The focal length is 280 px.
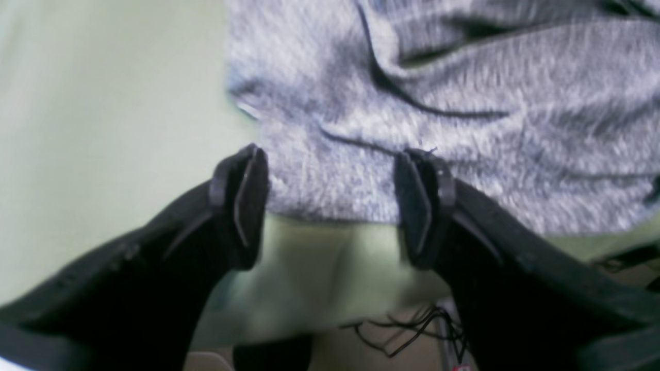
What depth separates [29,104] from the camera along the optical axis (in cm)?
12.2

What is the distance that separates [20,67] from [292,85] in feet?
0.422

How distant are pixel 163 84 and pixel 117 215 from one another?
59 mm

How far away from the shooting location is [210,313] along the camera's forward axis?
0.111 meters

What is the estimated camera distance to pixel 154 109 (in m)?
0.122

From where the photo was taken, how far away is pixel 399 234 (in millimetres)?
111

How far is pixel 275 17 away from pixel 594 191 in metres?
0.154

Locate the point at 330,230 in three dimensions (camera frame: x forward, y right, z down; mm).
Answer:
(113, -2, 17)

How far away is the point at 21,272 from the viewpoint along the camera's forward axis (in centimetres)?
11.0

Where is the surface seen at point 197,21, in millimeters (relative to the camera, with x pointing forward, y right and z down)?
(129, -64, -77)

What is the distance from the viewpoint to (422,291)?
0.110 meters

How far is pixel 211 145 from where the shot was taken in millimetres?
119

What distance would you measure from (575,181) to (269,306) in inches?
5.24

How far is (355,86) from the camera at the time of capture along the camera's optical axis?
0.120 meters

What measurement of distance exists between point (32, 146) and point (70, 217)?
0.037 meters

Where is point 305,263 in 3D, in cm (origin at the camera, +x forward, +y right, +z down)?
(11.2, -1.2, 3.0)

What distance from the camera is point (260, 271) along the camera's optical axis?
112 mm

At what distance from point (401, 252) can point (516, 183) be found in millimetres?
55
